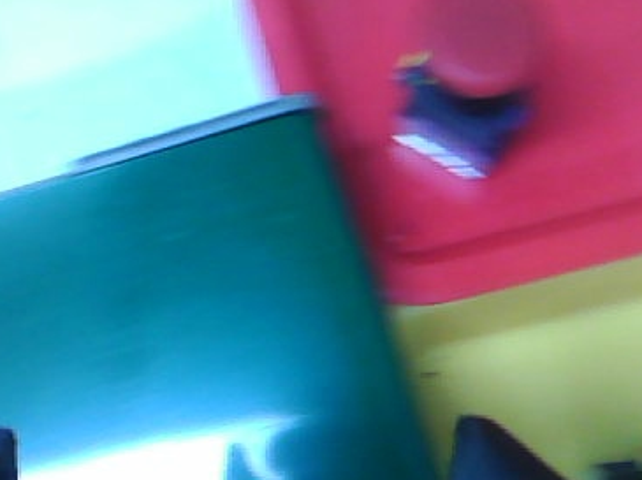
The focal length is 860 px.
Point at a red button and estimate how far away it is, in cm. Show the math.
Location: (481, 18)
Endpoints: (424, 36), (540, 36)
Apparent size = 540 - 424 = 116 px
Real size ≈ 3.3 cm
Depth = focal length * real size / apparent size = 860 * 3.3 / 116 = 24.5 cm
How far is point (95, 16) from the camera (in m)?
0.36
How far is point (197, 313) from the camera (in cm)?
25.5
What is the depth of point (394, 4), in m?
0.35
